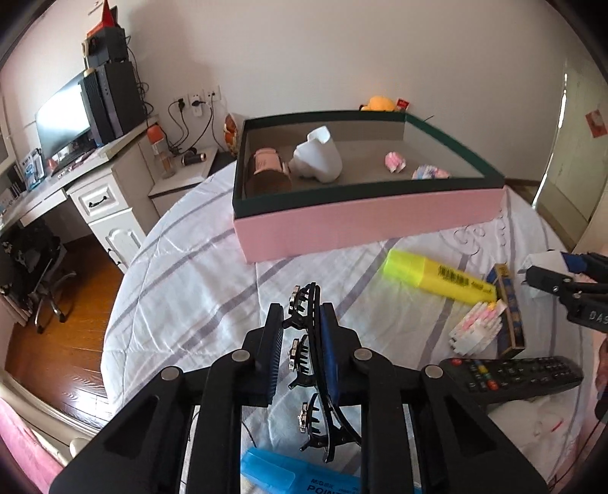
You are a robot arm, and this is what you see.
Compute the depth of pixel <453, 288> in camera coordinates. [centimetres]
Maybe 14.5 centimetres.

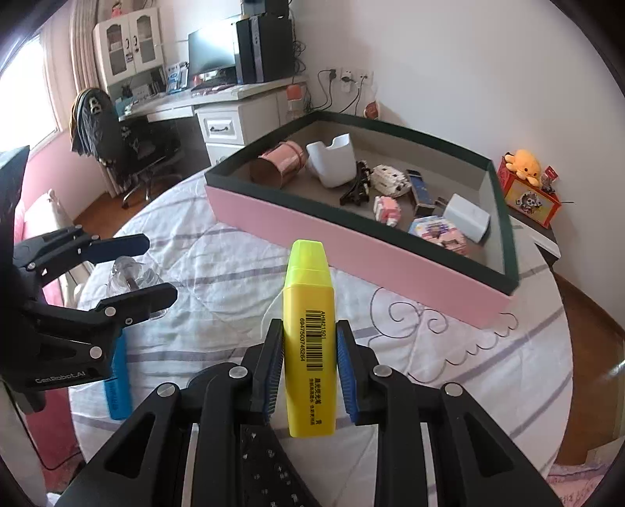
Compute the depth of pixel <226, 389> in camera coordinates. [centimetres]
Maybe 6.6 centimetres.

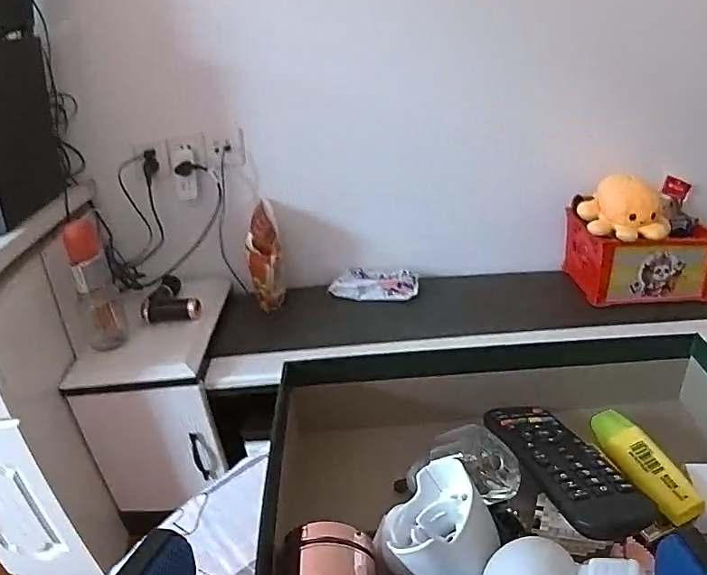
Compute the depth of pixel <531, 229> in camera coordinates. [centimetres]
Maybe 128.1 centimetres.

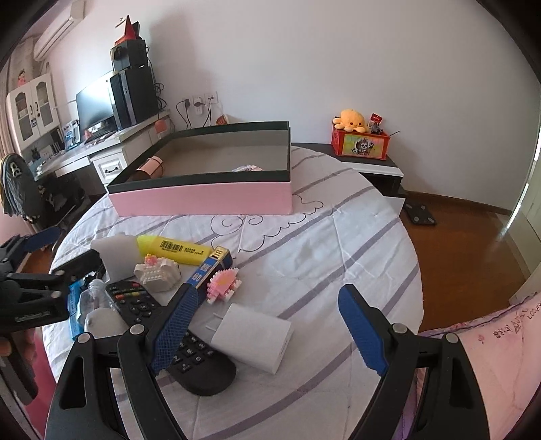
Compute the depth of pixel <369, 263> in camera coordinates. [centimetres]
Maybe 19.0 centimetres.

